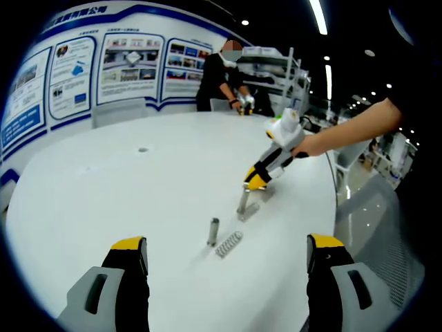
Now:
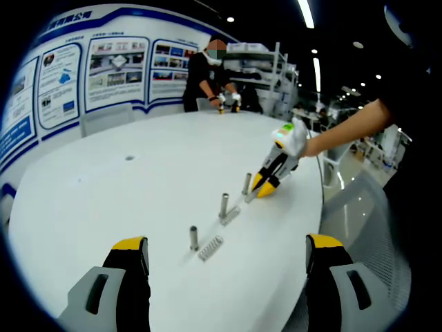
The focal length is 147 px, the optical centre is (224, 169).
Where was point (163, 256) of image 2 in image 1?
[176, 251]
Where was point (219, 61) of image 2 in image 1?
[234, 64]
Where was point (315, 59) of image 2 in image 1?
[327, 66]
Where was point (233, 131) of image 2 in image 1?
[247, 132]
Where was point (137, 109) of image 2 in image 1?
[149, 106]
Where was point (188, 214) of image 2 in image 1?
[204, 209]
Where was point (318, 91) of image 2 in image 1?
[329, 99]
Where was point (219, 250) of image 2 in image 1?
[238, 247]
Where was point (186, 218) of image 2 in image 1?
[202, 213]
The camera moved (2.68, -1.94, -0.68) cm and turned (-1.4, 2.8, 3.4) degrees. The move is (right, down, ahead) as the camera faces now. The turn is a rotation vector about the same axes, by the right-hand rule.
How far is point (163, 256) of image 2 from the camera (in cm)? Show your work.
Same point in image 1: (176, 251)
Lens distortion: too large to triangulate
Depth by eye ≈ 19.5 cm
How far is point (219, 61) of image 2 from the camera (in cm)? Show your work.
Same point in image 1: (234, 64)
Lens distortion: too large to triangulate
Depth by eye ≈ 124.0 cm
